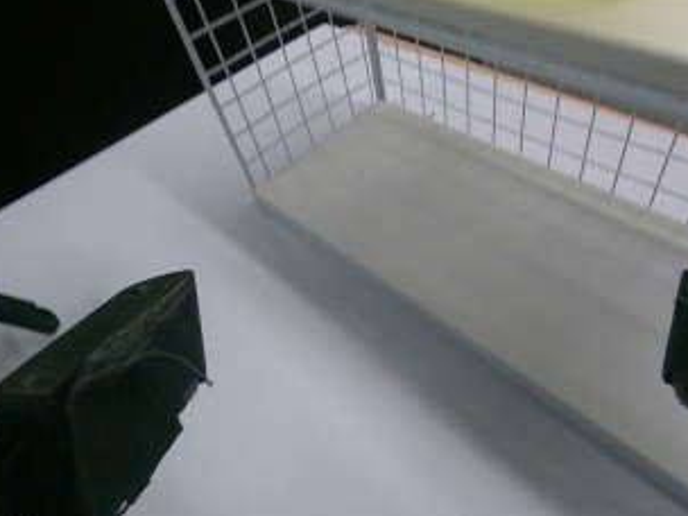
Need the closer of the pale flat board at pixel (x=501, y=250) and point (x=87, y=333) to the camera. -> point (x=87, y=333)
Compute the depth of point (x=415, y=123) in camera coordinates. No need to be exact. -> around 0.42 metres
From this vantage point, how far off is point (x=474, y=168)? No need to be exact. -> around 0.37 metres
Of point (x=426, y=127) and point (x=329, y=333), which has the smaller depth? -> point (x=329, y=333)
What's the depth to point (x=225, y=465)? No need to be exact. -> around 0.28 metres
